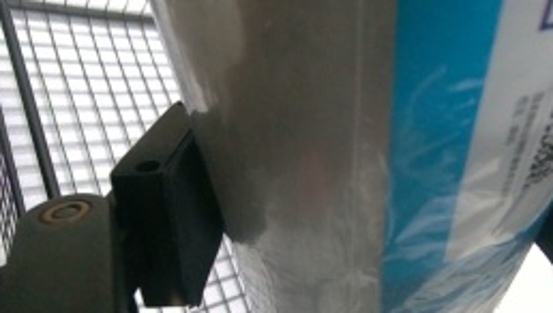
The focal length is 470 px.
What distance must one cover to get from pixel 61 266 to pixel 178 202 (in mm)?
21

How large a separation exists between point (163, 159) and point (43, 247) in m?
0.023

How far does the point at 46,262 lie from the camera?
68 mm

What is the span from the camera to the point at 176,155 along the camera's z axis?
0.085 metres

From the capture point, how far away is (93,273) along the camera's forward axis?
0.214ft

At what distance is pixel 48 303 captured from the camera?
0.201ft

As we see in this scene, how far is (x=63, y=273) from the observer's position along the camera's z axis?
0.066 metres

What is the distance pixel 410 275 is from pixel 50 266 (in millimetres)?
52

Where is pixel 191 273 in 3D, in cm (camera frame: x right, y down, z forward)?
(-1.5, 2.2, 8.9)

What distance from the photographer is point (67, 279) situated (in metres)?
0.065

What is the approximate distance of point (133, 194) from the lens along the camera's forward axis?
8.2 centimetres

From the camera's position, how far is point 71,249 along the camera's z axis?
70mm

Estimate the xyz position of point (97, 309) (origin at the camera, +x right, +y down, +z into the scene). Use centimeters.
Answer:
(-2.1, 1.9, 5.9)

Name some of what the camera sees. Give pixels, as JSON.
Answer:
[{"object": "tube", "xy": [395, 144]}]

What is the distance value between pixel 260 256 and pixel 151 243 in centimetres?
1.9
